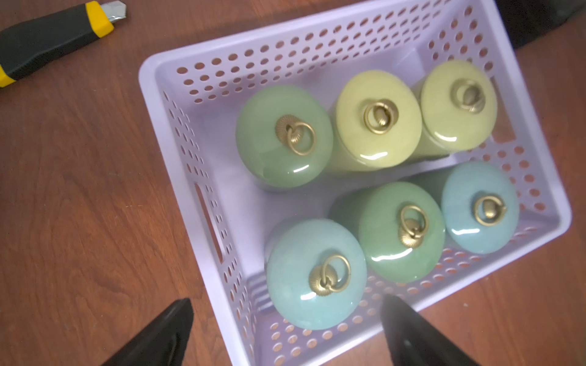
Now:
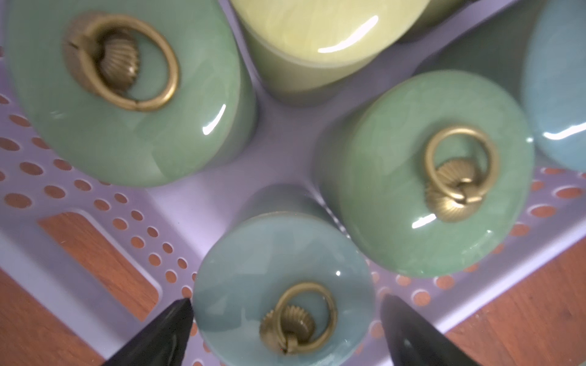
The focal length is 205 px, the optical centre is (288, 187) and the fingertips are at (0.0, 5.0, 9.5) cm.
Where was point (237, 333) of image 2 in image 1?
[297, 274]
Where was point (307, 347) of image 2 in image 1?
[335, 290]
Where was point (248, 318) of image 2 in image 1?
[303, 269]
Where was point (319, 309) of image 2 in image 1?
[342, 270]
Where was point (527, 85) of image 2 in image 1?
[444, 202]
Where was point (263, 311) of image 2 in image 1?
[314, 265]
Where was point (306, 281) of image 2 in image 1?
[339, 254]
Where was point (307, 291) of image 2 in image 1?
[338, 259]
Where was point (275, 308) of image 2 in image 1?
[322, 264]
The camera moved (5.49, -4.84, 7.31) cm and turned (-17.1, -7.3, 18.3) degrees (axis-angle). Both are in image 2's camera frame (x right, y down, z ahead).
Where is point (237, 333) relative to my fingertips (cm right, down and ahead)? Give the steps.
Match in image 1: (297, 274)
Lens distortion: small
Without the rotation = (297, 274) rotated by (17.1, 7.3, -18.3) degrees = (338, 199)
Shift in y = 199 - 333 = -134 px
Pixels from centre = 199 - 187 = 12 px
Depth = (focal length · move down - pixels from centre · move ahead) / shift = (205 · (-4.84) - 12 · 7.31) / (-134) = (-992.2 - 87.72) / (-134) = -1079.92 / (-134) = 8.1 cm
Right of the camera ≈ -2.0 cm
Down from the camera ≈ 5.4 cm
From the fingertips = (right, down, depth) - fingertips = (-2.0, 5.4, 8.1) - (0.0, 5.0, 9.5) = (-2.0, 0.4, -1.4) cm
Would closing now pinch that exact spot? maybe
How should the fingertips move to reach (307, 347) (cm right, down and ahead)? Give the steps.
Match in image 1: (335, 290)
Lens distortion: small
Without the rotation = (335, 290) rotated by (17.1, 7.3, -18.3) degrees = (378, 203)
Shift in y = 203 - 347 = -144 px
Pixels from centre = 203 - 187 = 16 px
Depth = (focal length · move down - pixels from centre · move ahead) / shift = (205 · (-4.84) - 16 · 7.31) / (-144) = (-992.2 - 116.96) / (-144) = -1109.16 / (-144) = 7.7 cm
Right of the camera ≈ 0.7 cm
Down from the camera ≈ 5.6 cm
From the fingertips = (right, down, depth) - fingertips = (0.7, 5.6, 7.7) - (0.0, 5.0, 9.5) = (0.7, 0.6, -1.8) cm
Would closing now pinch that exact spot? yes
